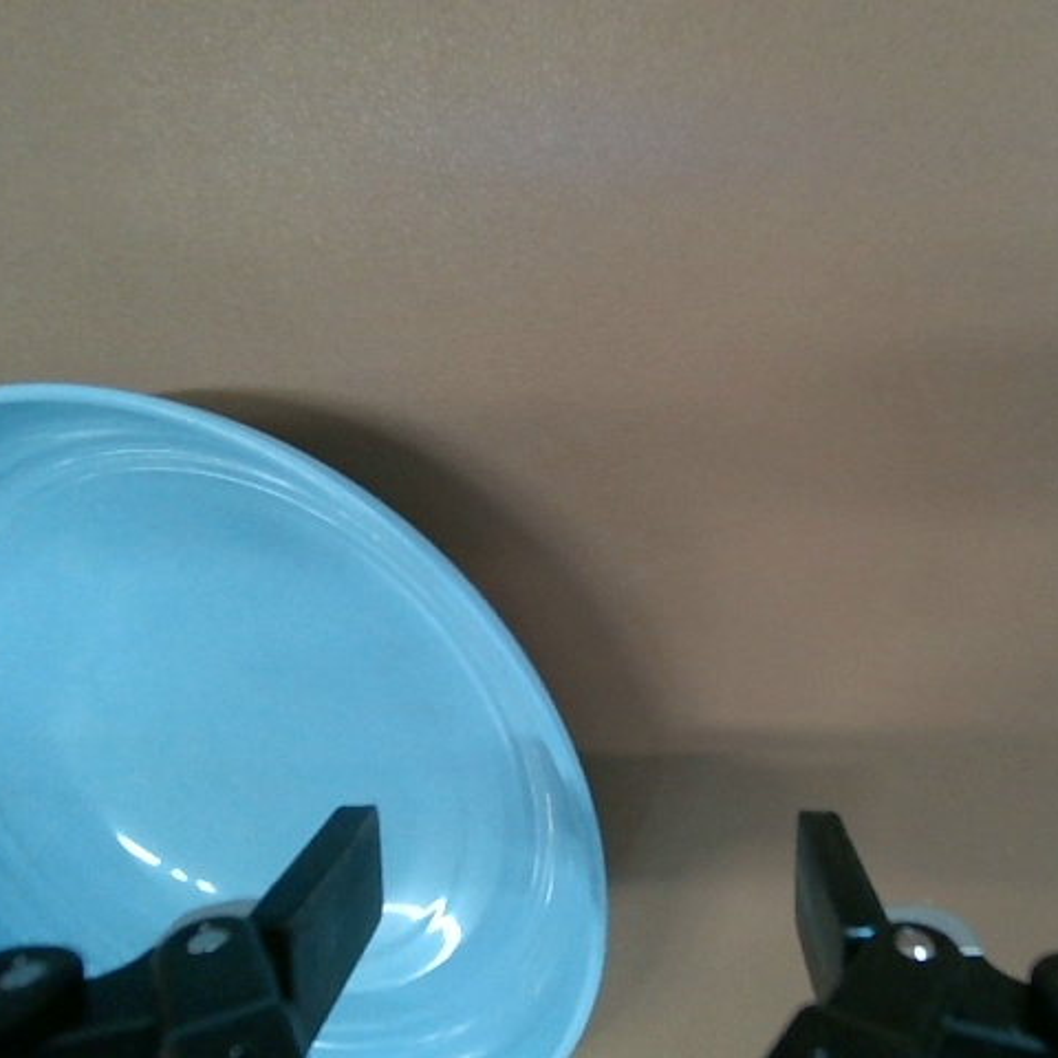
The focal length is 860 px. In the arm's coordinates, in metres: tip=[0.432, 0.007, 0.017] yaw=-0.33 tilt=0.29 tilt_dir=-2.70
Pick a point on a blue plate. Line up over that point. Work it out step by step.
Blue plate: at (208, 649)
Where the gripper would land: (600, 828)
Error right in the picture ≈ -0.096 m
Error up in the picture ≈ 0.023 m
Picture right, in the arm's axes = (cos(yaw), sin(yaw)) = (cos(-0.33), sin(-0.33)) = (0.946, -0.324)
Picture up, in the arm's axes = (-sin(yaw), cos(yaw)) = (0.324, 0.946)
Move = error right * picture right + error up * picture up = -0.096 * (0.946, -0.324) + 0.023 * (0.324, 0.946) = (-0.083, 0.053) m
Target = tip + move = (0.432, 0.007) + (-0.083, 0.053) = (0.349, 0.060) m
Distance to move = sqrt((-0.083)^2 + 0.053^2) = 0.098 m
Lined up before moving (within 0.02 m)? 0.098 >= 0.02, so no
